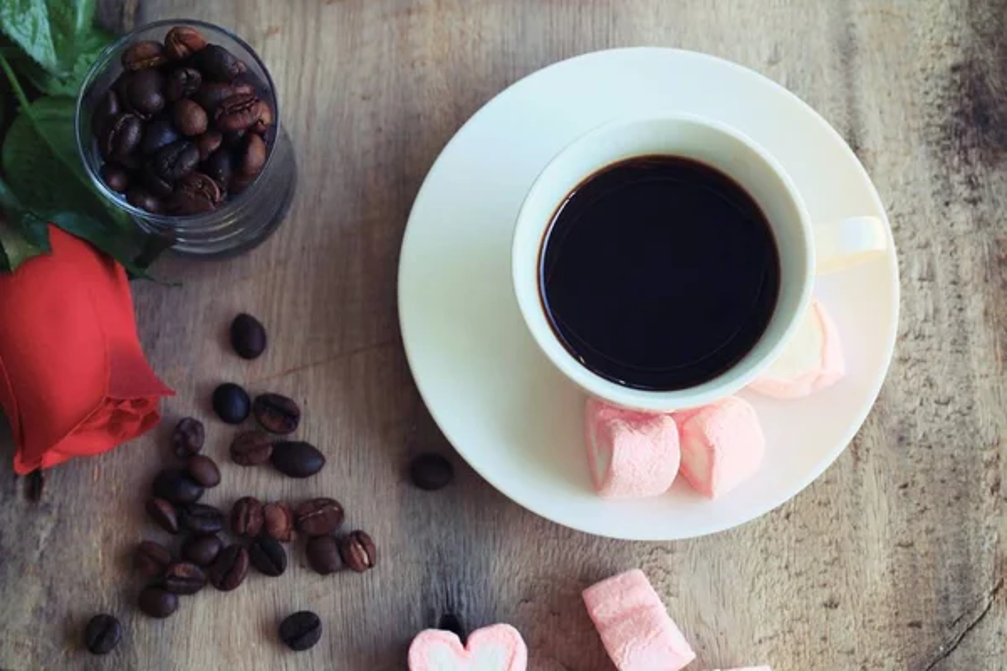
Operator: Estimate the white coffee cup's real width, not how big it looks in the image. Report lengths in mm. Number only.
Robot: 76
Operator: How wide is the glass jar at pixel (235, 208), so I know how far to open the claw in mm? Number only.
Robot: 56
Operator: For my lab report, what is the width of the white saucer in mm? Number only.
Robot: 140
Operator: Could you estimate how far the white saucer is from the camera in mm? Number only.
Robot: 486
Operator: What's the length of the vector from the glass jar at pixel (235, 208) to the white coffee cup at pixel (730, 161) in mm? Number only.
Robot: 144
